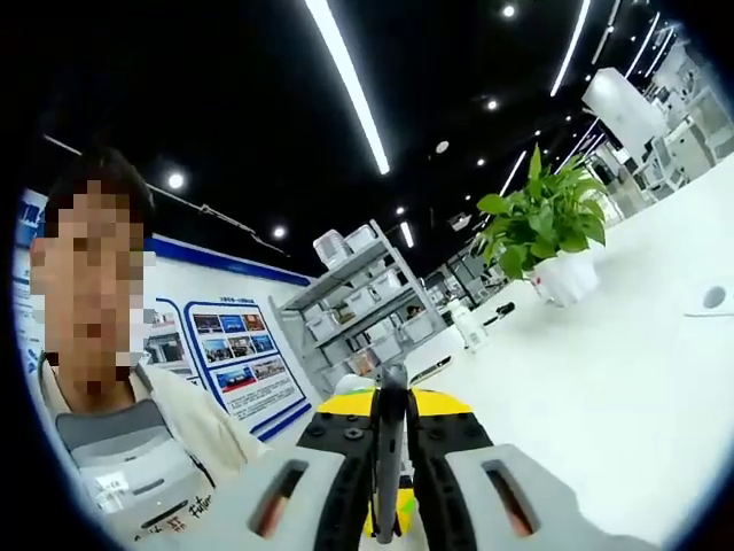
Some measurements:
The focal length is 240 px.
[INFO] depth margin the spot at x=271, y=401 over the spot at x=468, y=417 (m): 1.60
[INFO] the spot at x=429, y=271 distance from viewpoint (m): 5.18
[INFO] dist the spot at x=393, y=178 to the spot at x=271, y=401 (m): 3.39
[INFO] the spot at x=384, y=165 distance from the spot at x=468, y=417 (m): 3.01
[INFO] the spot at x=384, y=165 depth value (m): 2.71
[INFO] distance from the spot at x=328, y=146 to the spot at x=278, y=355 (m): 2.32
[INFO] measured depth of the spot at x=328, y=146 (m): 2.37
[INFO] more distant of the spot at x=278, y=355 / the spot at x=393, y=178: spot at x=393, y=178
